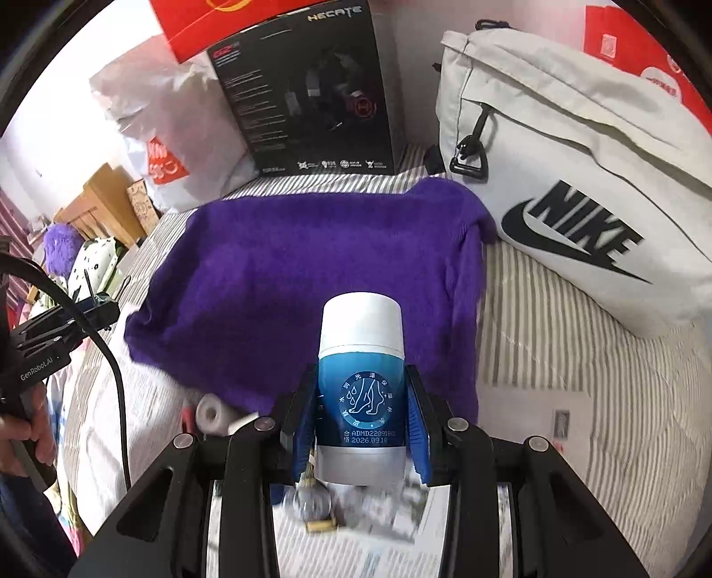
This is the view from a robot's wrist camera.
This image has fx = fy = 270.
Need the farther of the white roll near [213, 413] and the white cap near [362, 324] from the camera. the white roll
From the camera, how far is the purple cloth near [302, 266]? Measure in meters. around 0.259m
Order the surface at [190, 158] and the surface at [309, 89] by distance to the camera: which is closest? the surface at [309, 89]
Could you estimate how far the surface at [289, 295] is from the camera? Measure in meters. around 0.244m
